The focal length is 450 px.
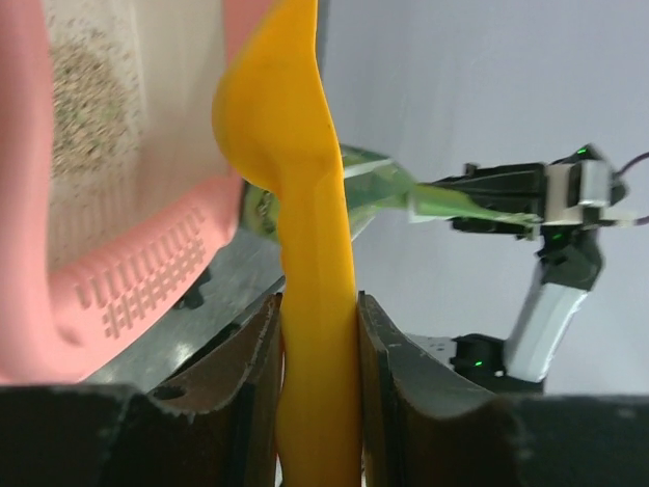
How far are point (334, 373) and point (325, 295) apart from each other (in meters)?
0.022

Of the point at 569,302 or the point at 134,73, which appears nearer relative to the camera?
the point at 134,73

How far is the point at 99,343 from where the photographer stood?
0.281 m

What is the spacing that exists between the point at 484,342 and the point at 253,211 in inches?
18.60

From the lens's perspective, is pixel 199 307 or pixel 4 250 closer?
pixel 4 250

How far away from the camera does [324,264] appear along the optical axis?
131mm

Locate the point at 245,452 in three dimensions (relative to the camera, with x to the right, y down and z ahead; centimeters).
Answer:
(-1.1, 2.9, 6.2)

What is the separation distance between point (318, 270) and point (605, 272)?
0.965 meters

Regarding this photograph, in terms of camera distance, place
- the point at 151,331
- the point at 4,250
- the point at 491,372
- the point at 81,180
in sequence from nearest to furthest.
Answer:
the point at 4,250
the point at 81,180
the point at 151,331
the point at 491,372

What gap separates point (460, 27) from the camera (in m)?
0.870

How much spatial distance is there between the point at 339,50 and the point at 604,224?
0.696 metres

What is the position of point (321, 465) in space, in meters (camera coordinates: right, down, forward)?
(-0.001, 0.055, 0.111)

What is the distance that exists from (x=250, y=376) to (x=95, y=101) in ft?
1.127

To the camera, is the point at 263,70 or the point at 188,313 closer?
the point at 263,70

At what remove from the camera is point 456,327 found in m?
1.033

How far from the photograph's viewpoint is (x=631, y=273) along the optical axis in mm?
891

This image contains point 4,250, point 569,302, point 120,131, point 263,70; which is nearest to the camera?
point 263,70

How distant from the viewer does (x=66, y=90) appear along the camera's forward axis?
32.4 centimetres

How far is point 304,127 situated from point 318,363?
0.251 ft

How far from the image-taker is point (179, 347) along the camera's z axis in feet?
1.845

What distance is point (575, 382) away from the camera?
38.59 inches

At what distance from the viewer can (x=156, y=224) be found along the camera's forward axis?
1.121 feet

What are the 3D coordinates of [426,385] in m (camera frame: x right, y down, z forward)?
(0.017, 0.024, 0.074)
